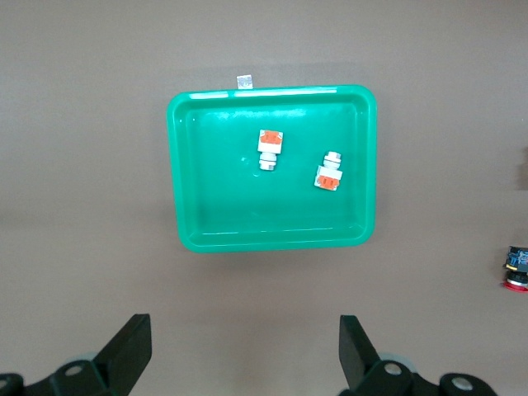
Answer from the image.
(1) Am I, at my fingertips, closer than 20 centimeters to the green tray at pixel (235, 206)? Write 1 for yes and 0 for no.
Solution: 0
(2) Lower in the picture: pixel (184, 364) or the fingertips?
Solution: pixel (184, 364)
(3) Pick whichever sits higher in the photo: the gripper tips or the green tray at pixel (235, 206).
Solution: the green tray at pixel (235, 206)
